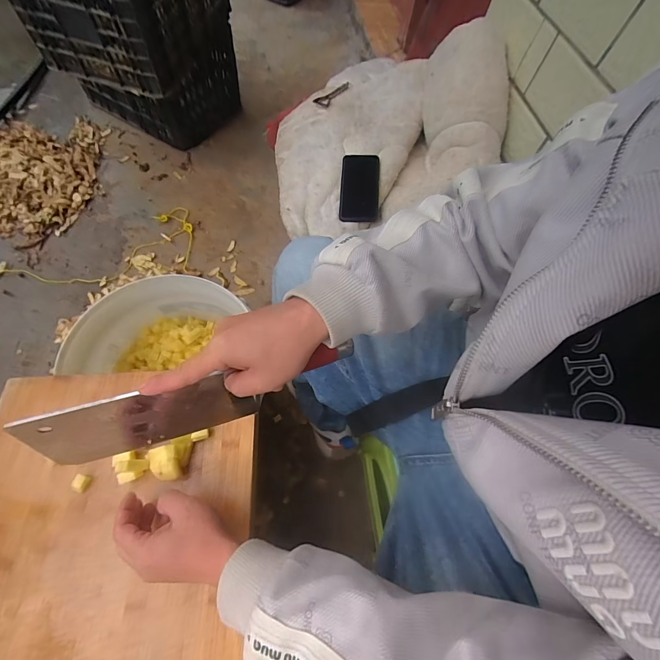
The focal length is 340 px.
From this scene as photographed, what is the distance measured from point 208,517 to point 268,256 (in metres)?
0.796

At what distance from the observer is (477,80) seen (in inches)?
27.01

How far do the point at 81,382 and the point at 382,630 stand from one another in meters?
0.460

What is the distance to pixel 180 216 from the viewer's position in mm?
1064

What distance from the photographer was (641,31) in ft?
1.529

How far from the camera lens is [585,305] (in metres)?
0.161

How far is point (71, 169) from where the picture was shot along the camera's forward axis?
1.092 meters

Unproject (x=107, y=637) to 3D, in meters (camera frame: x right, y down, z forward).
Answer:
(-0.226, 0.313, 0.358)

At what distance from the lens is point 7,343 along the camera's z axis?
839 mm

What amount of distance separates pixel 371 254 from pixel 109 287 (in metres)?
0.896

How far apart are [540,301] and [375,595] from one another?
23.8cm

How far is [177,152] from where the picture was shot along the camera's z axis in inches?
47.33

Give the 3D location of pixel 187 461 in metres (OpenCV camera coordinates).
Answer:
(-0.177, 0.162, 0.431)

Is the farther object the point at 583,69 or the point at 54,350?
the point at 54,350

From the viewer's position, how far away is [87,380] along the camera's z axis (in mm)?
473

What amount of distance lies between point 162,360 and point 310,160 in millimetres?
539

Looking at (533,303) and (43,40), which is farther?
(43,40)

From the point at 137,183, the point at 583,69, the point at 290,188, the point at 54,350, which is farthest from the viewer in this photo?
the point at 137,183

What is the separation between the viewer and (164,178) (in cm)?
113.2

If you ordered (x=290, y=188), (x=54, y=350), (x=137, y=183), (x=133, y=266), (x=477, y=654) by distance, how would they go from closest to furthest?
(x=477, y=654) → (x=290, y=188) → (x=54, y=350) → (x=133, y=266) → (x=137, y=183)

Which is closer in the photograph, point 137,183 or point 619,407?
point 619,407

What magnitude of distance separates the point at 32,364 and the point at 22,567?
0.609 metres

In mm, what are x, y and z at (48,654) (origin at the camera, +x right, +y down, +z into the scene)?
(-282, 324, 352)
